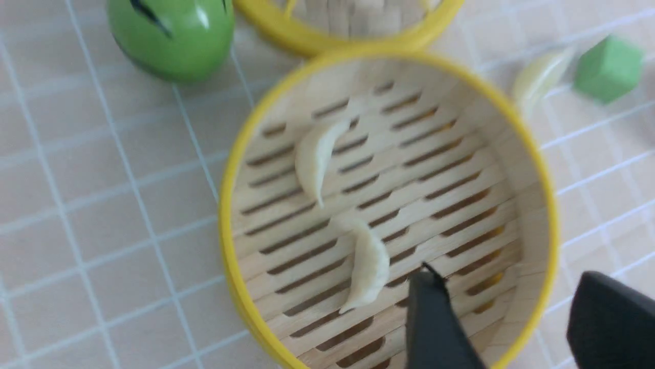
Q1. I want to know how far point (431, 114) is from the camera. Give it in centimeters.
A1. 33.3 cm

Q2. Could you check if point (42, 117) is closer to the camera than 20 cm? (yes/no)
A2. no

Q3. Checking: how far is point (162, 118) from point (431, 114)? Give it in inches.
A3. 7.4 in

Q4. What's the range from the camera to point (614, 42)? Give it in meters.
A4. 0.371 m

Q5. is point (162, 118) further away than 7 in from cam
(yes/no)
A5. yes

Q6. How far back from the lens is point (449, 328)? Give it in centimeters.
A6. 9.0 cm

